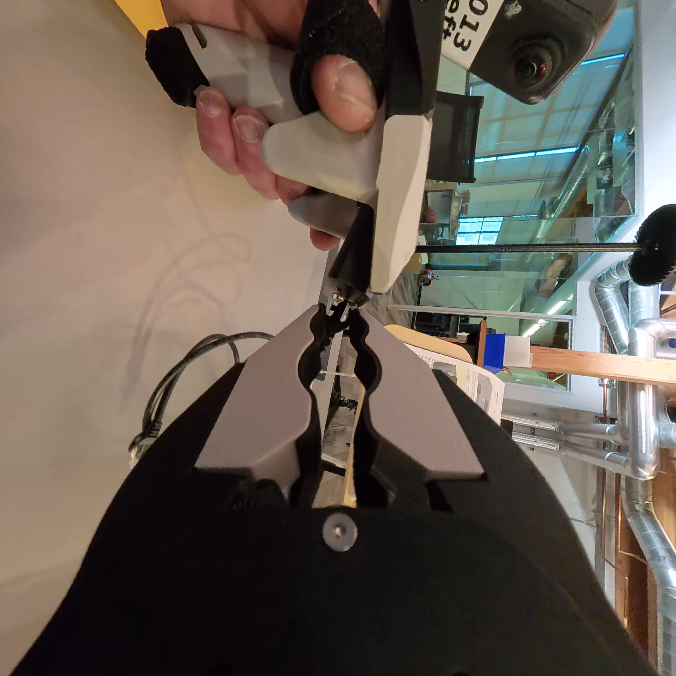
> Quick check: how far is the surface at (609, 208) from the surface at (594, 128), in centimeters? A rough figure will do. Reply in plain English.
The distance from the surface at (609, 208) to the surface at (594, 128) is 177 centimeters.
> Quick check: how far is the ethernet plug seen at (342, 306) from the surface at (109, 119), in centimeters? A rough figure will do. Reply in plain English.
The distance from the ethernet plug seen at (342, 306) to the surface at (109, 119) is 27 centimeters.
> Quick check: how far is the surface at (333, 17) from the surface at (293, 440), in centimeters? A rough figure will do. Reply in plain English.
The distance from the surface at (333, 17) to the surface at (293, 440) is 12 centimeters.
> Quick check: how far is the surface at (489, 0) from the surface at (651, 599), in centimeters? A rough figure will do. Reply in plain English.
The distance from the surface at (489, 0) to the surface at (651, 599) is 475 centimeters.
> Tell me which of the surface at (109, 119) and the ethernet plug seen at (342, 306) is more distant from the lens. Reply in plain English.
Of the pair the surface at (109, 119) and the ethernet plug seen at (342, 306), the one farther out is the surface at (109, 119).
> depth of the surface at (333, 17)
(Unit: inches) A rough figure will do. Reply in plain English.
The estimated depth of the surface at (333, 17) from the camera is 3 inches.
